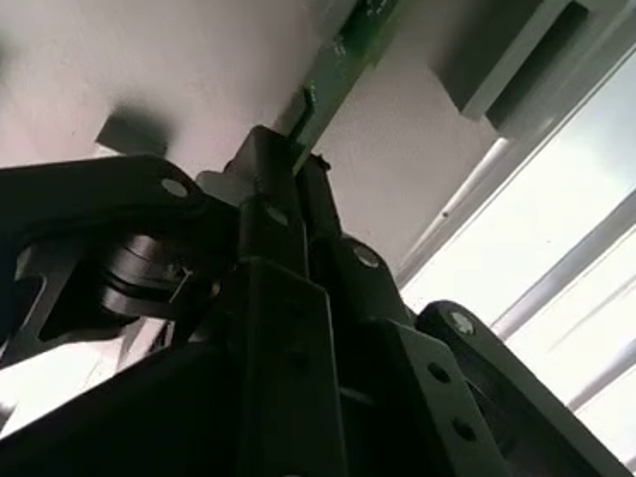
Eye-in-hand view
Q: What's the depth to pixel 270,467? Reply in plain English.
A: Depth: 6.8 centimetres.
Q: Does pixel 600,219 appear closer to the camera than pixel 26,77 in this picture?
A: Nope
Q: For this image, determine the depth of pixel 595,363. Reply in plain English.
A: Around 22.8 centimetres.
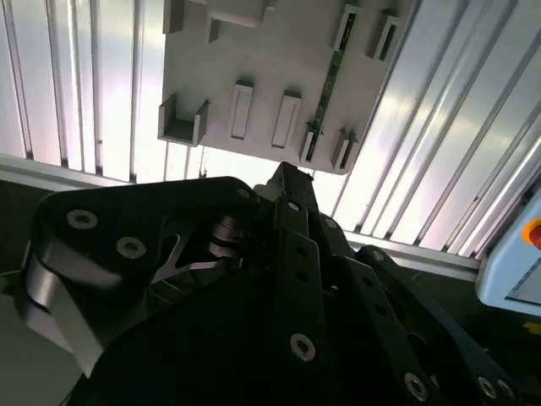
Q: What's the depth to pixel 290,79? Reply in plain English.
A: Depth: 31.7 centimetres.
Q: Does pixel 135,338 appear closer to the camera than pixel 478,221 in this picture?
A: Yep
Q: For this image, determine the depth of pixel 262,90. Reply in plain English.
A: Around 32.3 centimetres.
